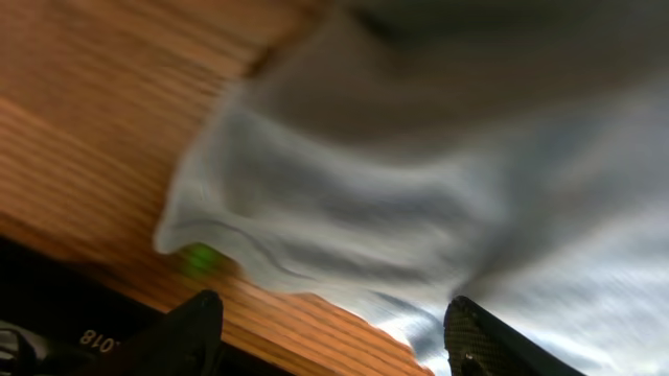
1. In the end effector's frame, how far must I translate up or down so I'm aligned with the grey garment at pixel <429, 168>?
up 3.8 cm
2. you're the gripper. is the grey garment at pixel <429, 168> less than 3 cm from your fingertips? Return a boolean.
false
